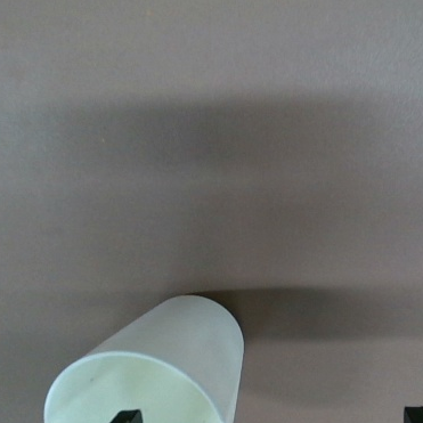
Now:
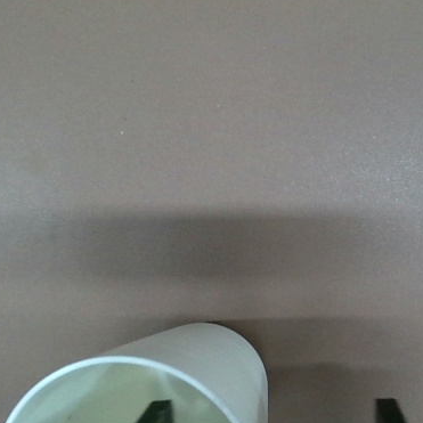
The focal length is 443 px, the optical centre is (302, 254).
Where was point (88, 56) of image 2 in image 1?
[64, 73]
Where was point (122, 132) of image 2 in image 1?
[104, 141]
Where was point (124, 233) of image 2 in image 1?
[117, 225]
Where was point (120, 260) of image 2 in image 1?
[116, 247]
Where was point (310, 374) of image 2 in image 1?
[278, 332]
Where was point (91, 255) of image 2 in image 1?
[93, 244]
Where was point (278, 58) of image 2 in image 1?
[232, 69]
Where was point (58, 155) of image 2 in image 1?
[53, 162]
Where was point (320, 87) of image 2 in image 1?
[271, 95]
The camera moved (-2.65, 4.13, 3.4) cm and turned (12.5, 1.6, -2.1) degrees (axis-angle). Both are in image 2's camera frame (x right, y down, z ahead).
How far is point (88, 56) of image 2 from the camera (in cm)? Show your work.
Match in image 1: (64, 73)
Lens distortion: small
Corrected for the turn = (64, 73) rotated by (-12.5, -1.6, 2.1) degrees = (68, 168)
Disparity in y = 168 - 56 = 112 px
Pixels from centre = 168 - 254 = -86 px
Depth = (focal length * move down - pixels from centre * move ahead) / disparity = (443 * 4.13 - (-86) * 3.4) / 112 = (1829.59 - (-292.4)) / 112 = 2121.99 / 112 = 18.9 cm
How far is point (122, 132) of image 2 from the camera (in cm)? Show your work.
Match in image 1: (104, 141)
Lens distortion: small
Corrected for the turn = (104, 141) rotated by (-12.5, -1.6, 2.1) degrees = (98, 232)
Disparity in y = 232 - 132 = 100 px
Pixels from centre = 232 - 254 = -22 px
Depth = (focal length * move down - pixels from centre * move ahead) / disparity = (443 * 4.13 - (-22) * 3.4) / 100 = (1829.59 - (-74.8)) / 100 = 1904.39 / 100 = 19.0 cm
